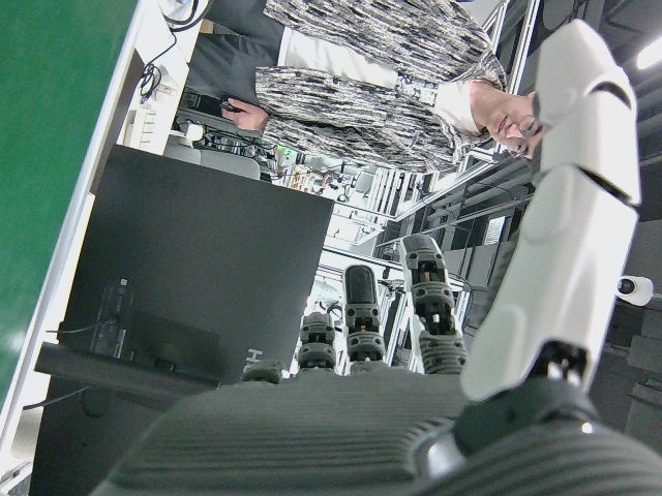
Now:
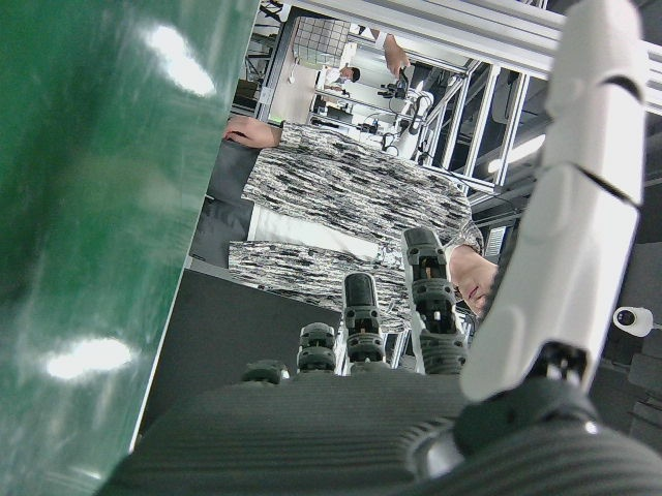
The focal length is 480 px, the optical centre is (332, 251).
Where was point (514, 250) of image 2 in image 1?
on the gripper
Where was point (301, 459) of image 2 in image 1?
moved
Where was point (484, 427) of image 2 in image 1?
on the gripper
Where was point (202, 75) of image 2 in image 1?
out of view
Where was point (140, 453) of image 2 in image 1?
on the gripper
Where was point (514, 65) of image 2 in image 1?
out of view
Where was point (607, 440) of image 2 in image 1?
on the gripper
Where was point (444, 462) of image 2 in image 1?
moved
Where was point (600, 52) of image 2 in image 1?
moved
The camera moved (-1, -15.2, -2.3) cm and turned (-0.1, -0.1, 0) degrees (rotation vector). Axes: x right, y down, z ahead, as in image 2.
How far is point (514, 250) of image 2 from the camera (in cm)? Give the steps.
Same point in image 1: it moves with the camera, so can't triangulate
Depth by eye ≈ 9.1 cm
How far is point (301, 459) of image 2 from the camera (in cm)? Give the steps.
Same point in image 1: it moved, so can't triangulate
Depth by eye ≈ 9.2 cm
